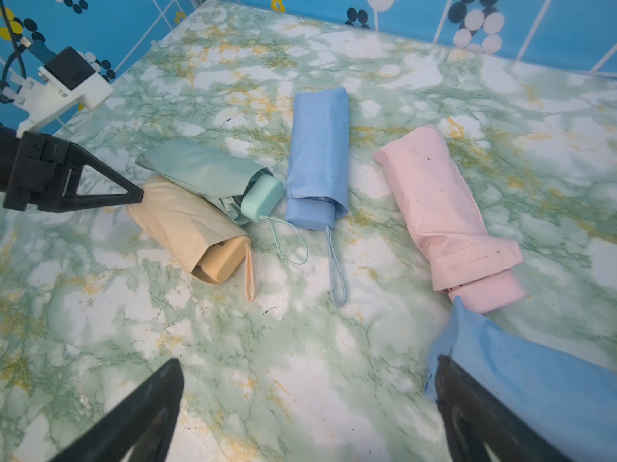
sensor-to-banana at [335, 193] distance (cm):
not in this picture
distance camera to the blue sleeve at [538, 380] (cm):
17.1
